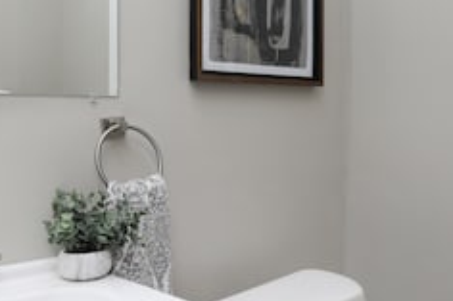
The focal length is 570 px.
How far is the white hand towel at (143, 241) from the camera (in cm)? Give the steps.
Endpoints: (150, 175), (162, 291)
Real span ≈ 22.2 cm
Apparent span = sqrt((162 - 150)^2 + (291 - 175)^2) = 117 px
Distance from the camera = focal length * real span / apparent span = 570 * 22.2 / 117 = 108.2 cm
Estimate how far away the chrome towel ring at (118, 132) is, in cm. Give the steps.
Endpoints: (93, 152), (162, 152)
Real span ≈ 13.8 cm
Apparent span = 162 - 93 = 69 px
Distance from the camera = focal length * real span / apparent span = 570 * 13.8 / 69 = 114.0 cm
